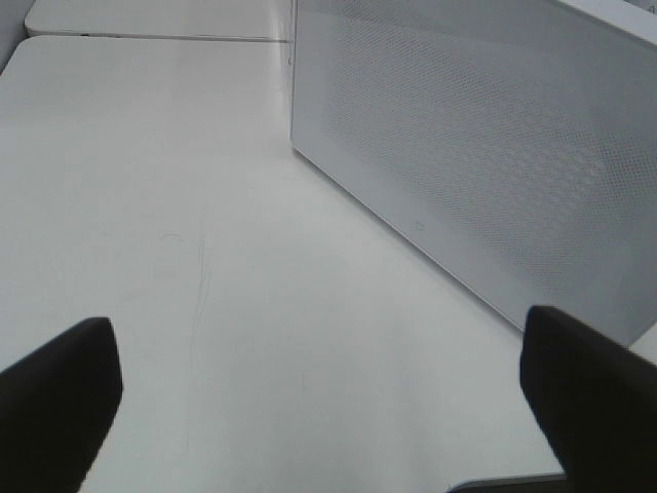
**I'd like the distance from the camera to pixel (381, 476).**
about 34.2 cm

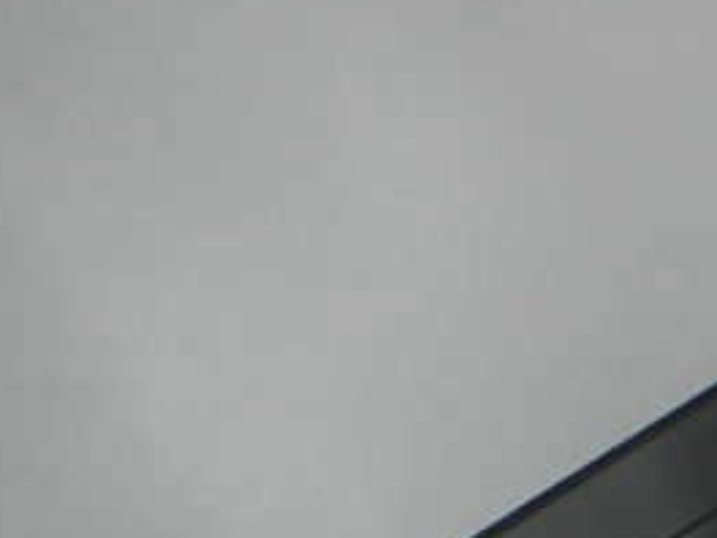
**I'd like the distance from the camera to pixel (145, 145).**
about 27.4 cm

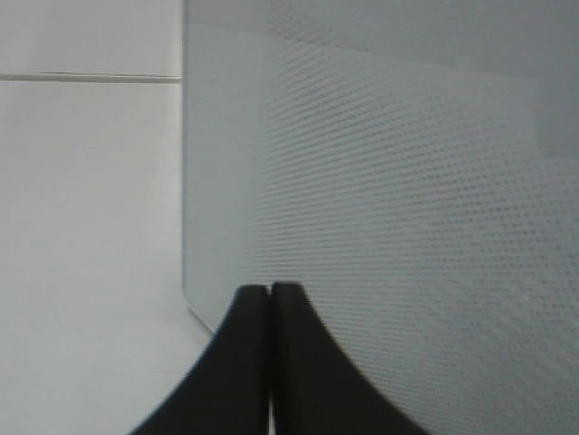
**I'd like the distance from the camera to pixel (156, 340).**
about 33.3 cm

